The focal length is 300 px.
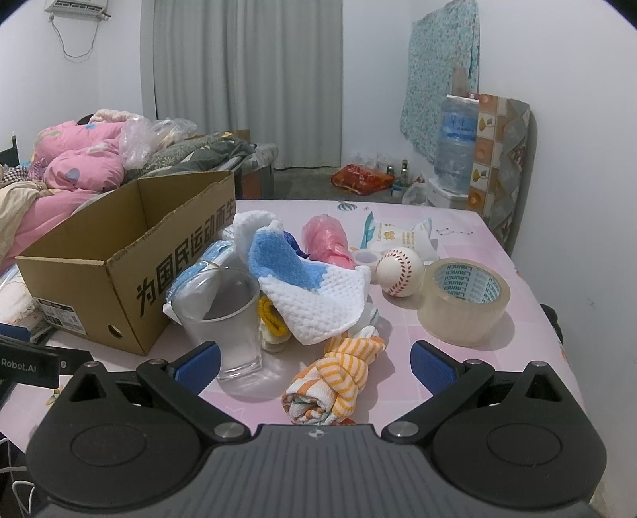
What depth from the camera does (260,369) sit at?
0.860ft

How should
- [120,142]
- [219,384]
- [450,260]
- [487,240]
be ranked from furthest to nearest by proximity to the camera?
[120,142]
[487,240]
[450,260]
[219,384]

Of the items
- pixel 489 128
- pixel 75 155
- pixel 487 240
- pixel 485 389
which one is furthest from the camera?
pixel 489 128

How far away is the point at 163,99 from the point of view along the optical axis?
2.47 m

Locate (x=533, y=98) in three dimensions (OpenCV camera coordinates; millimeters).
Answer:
(764, -610, 700)

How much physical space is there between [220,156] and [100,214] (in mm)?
685

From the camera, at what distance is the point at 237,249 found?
278 mm

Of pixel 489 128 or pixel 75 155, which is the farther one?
pixel 489 128

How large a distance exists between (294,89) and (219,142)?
1.84 m

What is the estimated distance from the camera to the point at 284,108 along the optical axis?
2562mm

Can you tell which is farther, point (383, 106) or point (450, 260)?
point (383, 106)

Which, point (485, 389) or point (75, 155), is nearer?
point (485, 389)

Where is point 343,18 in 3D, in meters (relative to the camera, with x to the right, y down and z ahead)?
(0.236, -2.252, 1.924)

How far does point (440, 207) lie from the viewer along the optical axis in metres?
1.18

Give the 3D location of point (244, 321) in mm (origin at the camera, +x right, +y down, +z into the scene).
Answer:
(-57, 39, 227)

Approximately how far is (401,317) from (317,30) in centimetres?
295.0

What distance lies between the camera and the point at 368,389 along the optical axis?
238 millimetres

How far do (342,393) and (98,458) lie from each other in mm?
185

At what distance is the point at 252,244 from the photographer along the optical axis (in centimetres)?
27.3

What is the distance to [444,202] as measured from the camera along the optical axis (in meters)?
1.14

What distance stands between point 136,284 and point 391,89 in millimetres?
2669

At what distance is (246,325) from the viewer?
232 mm

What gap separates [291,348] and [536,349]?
0.27 metres
